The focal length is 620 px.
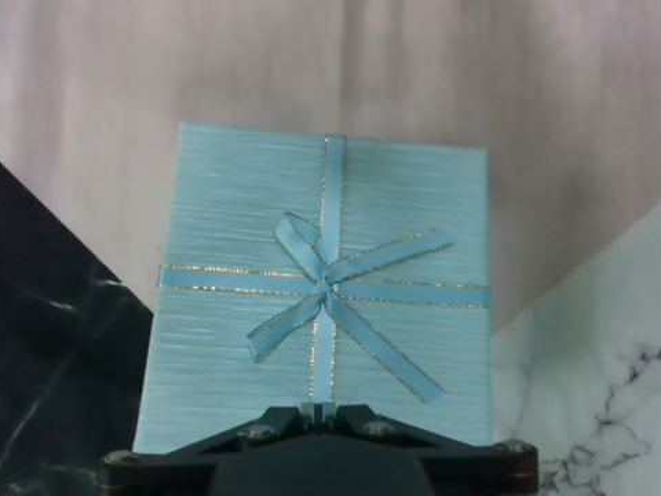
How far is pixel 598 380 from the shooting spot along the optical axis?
14.90 inches

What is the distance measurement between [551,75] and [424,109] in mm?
83

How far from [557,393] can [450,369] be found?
0.127 metres

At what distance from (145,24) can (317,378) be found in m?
0.235

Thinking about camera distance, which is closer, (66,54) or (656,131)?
(66,54)

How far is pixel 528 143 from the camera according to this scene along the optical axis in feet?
1.259

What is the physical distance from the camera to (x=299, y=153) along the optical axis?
29.9 cm

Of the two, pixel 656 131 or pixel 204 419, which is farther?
pixel 656 131

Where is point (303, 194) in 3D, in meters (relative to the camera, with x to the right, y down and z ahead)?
(-0.013, -0.025, 0.294)

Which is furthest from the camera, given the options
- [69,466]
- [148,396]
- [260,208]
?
[69,466]

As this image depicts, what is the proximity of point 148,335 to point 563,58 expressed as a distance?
0.303 metres

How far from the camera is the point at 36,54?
1.190 ft

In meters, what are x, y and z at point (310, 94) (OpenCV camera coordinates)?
(-0.012, -0.093, 0.375)

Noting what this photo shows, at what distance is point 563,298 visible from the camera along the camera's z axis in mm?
379

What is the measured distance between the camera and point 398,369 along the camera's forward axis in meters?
0.282

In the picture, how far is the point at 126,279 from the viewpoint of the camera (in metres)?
0.359

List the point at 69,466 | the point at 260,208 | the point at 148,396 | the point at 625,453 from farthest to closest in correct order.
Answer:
1. the point at 625,453
2. the point at 69,466
3. the point at 260,208
4. the point at 148,396

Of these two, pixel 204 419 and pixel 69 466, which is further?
pixel 69 466

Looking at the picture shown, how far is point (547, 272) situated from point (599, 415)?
0.299ft

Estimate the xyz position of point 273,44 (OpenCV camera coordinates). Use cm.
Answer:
(-3.4, -12.2, 37.5)

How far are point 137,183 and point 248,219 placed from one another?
0.358ft

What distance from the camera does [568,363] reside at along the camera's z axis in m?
0.377

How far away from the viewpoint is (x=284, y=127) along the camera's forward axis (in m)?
0.372
